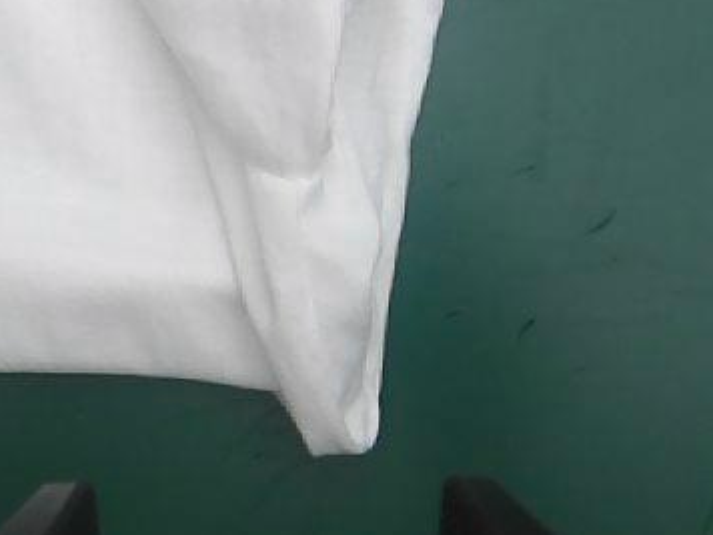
**Question:** What is the distance between the camera and point (535, 509) (centimeters)?
**Answer:** ~27.2 cm

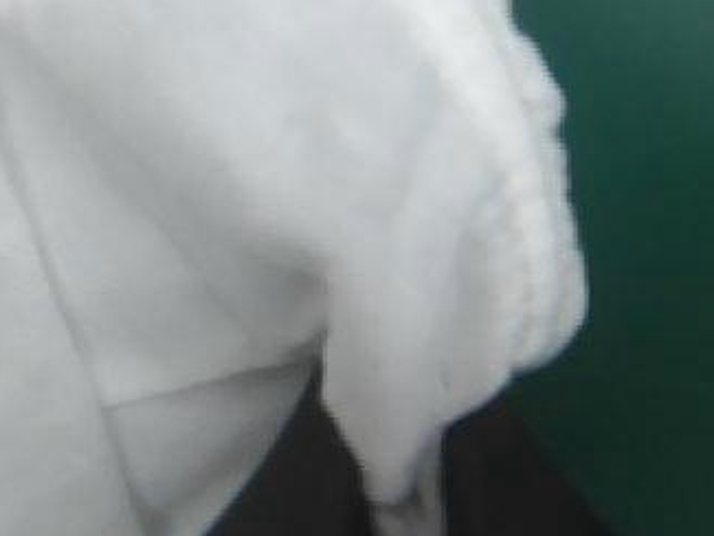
**Question:** What is the distance between the camera and point (427, 64) (centimeters)?
**Answer:** ~10.0 cm

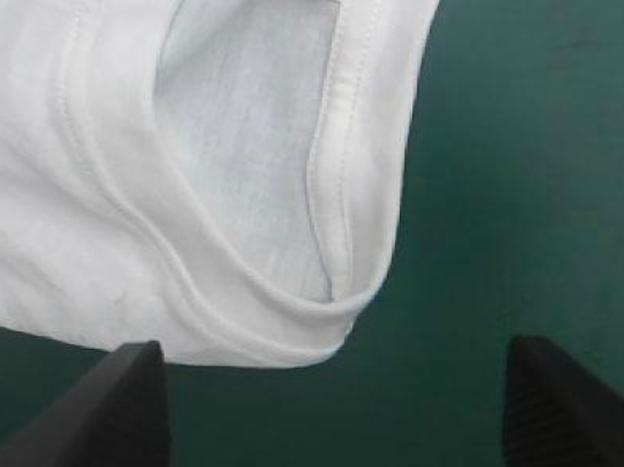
**Question:** What is the distance between the camera and point (261, 11) (centimeters)?
**Answer:** ~21.2 cm

